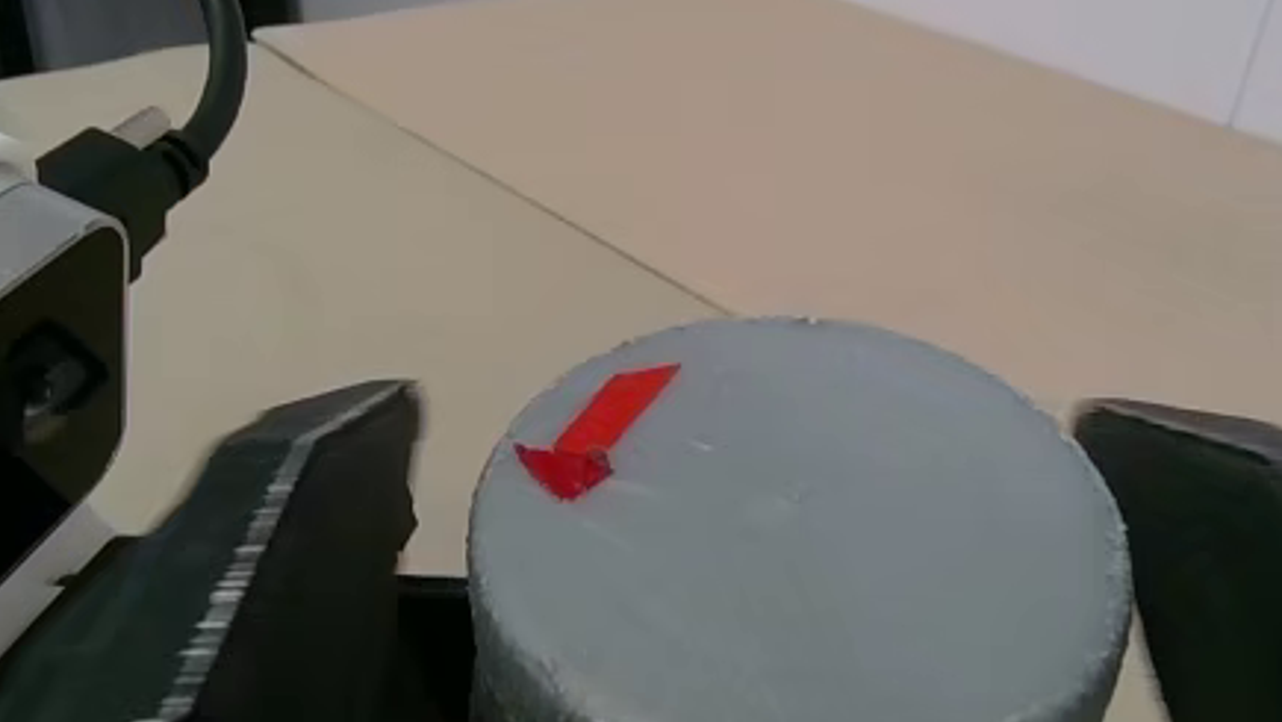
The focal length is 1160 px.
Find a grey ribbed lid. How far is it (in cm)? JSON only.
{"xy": [814, 646], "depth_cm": 7.1}
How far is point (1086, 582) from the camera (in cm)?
7.6
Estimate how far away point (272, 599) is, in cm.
6.7
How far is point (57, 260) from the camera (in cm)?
12.1
